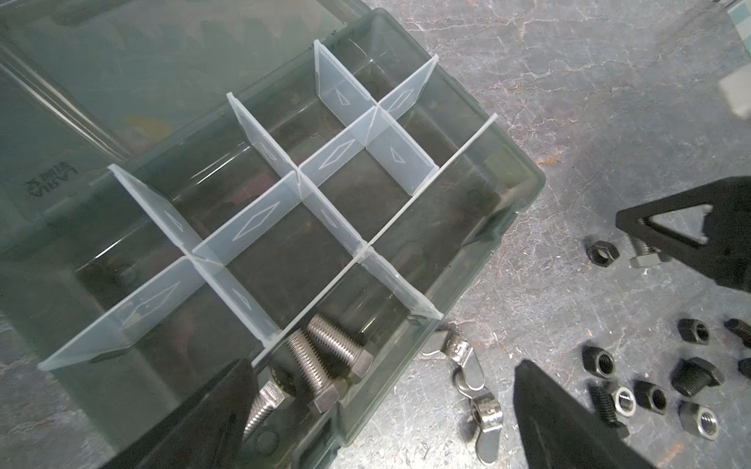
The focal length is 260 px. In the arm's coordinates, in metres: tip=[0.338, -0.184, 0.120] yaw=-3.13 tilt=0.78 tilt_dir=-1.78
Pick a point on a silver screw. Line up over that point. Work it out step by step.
Silver screw: at (327, 393)
Where the gripper would land: (350, 346)
Offset right in the picture ≈ -0.014 m
Offset up in the picture ≈ -0.025 m
Picture right, in the arm's axes = (cos(yaw), sin(yaw)) = (cos(-3.13), sin(-3.13)) = (-1.000, -0.012)
Picture up, in the arm's axes = (-sin(yaw), cos(yaw)) = (0.012, -1.000)
Move = offset right × picture right + offset up × picture up = -0.014 × (-1.000, -0.012) + (-0.025) × (0.012, -1.000) = (0.014, 0.025) m
Goal = tip + move = (0.338, -0.184) + (0.014, 0.025) = (0.352, -0.159) m
Distance to move = √(0.014² + 0.025²) = 0.029 m
Lined up already (within 0.02 m)? 0.029 ≥ 0.02, so no
